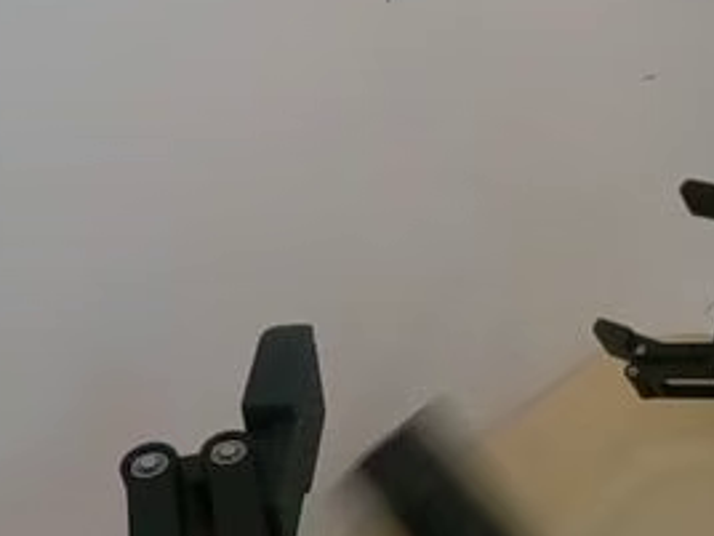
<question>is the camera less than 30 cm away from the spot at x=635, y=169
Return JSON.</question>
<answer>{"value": false}</answer>
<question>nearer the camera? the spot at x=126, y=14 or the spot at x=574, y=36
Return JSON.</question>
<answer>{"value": "spot at x=126, y=14"}</answer>
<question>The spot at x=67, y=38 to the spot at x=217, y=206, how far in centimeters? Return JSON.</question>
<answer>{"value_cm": 8.5}</answer>
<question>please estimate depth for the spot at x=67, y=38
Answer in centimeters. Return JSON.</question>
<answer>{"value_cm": 34.4}</answer>
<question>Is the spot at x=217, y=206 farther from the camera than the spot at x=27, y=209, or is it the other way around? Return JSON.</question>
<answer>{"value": "spot at x=217, y=206"}</answer>
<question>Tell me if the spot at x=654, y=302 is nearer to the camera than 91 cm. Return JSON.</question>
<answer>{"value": true}</answer>
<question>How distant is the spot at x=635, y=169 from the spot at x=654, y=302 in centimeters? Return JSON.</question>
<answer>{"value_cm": 9.2}</answer>
